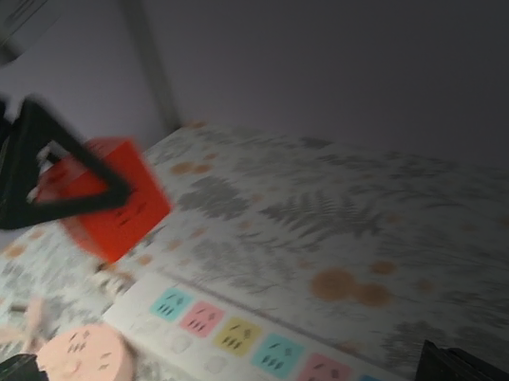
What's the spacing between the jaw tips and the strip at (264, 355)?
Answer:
10.1 inches
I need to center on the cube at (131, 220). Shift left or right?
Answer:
left
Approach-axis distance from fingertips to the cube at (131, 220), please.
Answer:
6.7 inches
